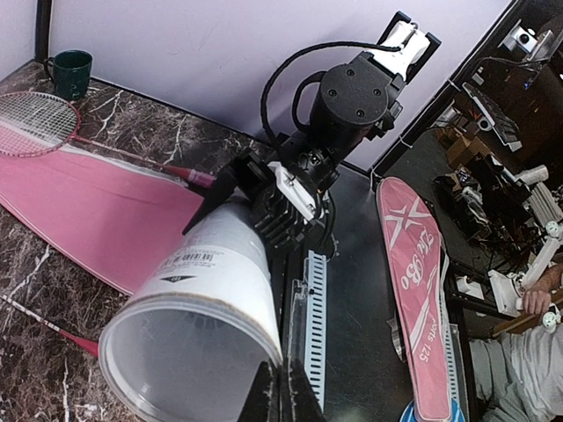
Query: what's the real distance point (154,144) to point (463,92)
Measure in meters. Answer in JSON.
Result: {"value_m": 0.703}
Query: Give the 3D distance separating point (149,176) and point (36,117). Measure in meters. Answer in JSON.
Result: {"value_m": 0.294}
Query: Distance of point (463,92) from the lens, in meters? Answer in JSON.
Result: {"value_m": 0.581}
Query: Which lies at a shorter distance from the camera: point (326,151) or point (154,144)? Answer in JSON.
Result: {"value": "point (326,151)"}
